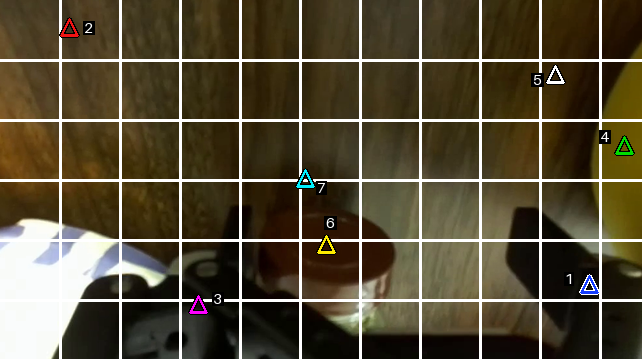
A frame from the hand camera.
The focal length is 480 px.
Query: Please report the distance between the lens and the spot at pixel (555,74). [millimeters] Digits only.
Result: 170
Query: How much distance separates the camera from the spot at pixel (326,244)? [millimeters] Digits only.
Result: 152
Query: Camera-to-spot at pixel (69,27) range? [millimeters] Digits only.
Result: 133
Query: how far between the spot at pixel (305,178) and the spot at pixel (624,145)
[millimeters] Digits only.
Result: 101
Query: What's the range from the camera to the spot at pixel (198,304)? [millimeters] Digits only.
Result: 108
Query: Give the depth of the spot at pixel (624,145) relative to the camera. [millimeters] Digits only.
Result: 155
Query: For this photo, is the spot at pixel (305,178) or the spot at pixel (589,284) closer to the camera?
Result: spot at pixel (589,284)
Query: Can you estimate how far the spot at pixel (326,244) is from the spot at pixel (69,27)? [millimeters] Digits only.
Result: 100
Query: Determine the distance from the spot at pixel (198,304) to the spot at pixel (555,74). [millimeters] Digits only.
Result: 141
